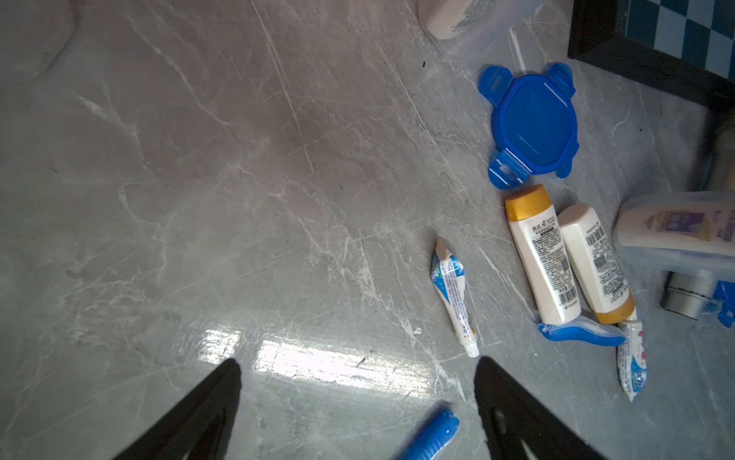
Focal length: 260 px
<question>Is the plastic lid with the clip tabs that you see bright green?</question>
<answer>No, it's blue.</answer>
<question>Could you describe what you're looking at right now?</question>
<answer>I see a grey marbled surface with a blue plastic lid, white bottles, small tubes, clear containers and part of a checkered box, with my gripper fingers at the bottom.</answer>
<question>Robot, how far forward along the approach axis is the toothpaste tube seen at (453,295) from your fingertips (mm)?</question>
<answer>104 millimeters</answer>
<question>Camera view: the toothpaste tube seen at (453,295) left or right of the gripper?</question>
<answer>right</answer>
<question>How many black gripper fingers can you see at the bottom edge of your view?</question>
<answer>Two.</answer>
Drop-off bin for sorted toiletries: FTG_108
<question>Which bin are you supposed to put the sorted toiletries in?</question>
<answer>Bin FTG_108.</answer>
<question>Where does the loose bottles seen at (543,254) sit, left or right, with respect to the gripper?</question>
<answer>right</answer>
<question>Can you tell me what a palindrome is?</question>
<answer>A palindrome is a word or phrase that reads the same forwards and backwards, such as 'level'.</answer>
